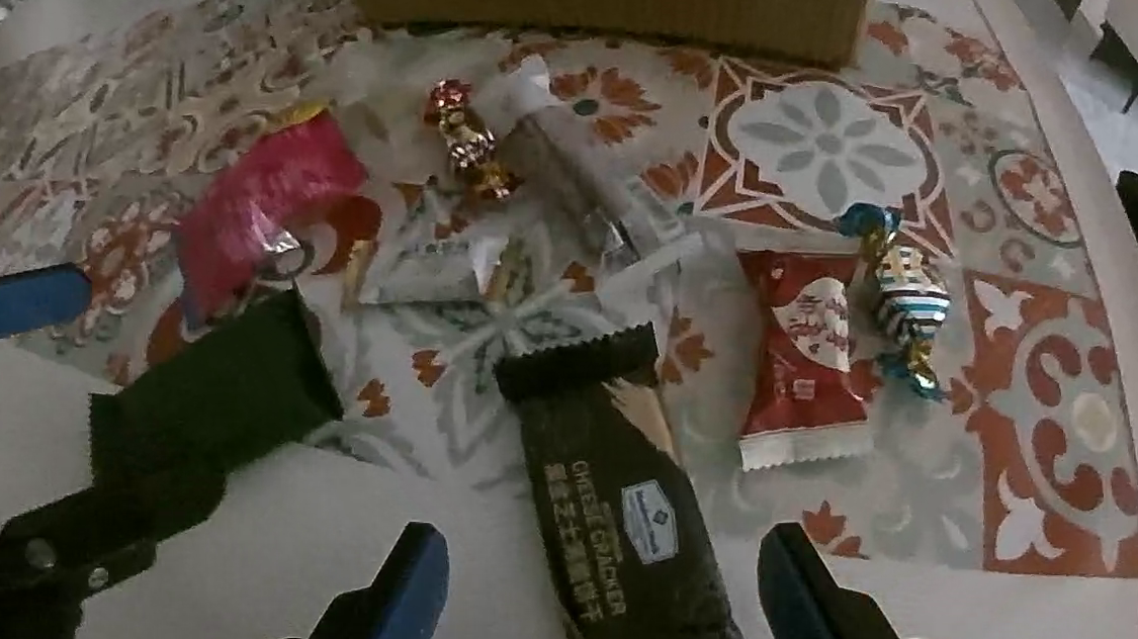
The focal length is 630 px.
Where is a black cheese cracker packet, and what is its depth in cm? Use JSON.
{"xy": [652, 633], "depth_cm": 12.1}
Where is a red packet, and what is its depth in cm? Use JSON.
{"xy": [804, 415], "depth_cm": 14.3}
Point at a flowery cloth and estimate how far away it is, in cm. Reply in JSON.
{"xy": [967, 186], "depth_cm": 19.7}
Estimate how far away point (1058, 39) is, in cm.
162.9
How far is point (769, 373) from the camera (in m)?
0.146
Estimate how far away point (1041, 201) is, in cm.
19.3
